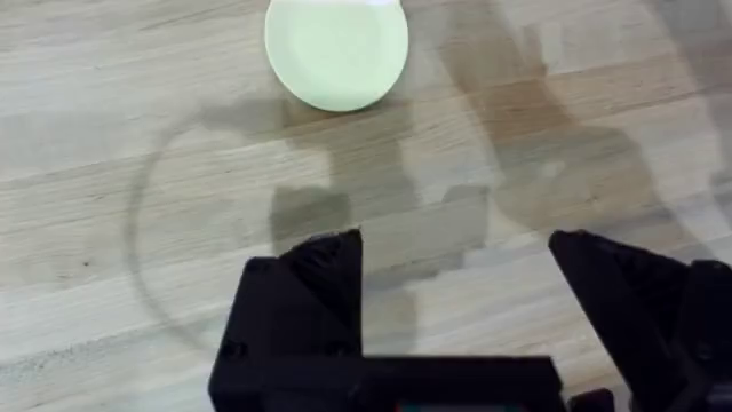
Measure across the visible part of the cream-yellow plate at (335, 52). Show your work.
Actual size ~ 11.2 cm
Edge pixels: (267, 56), (406, 56)
Size in pixels = 406 - 267 = 139 px
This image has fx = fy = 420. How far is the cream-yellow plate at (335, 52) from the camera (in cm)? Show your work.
Depth = focal length * actual size / size in pixels = 420 * 11.2 / 139 = 33.8 cm
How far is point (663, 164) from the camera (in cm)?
40.2
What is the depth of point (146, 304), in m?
0.347
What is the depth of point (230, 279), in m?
0.354
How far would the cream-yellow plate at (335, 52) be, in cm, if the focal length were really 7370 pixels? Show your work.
Depth = focal length * actual size / size in pixels = 7370 * 11.2 / 139 = 593.8 cm
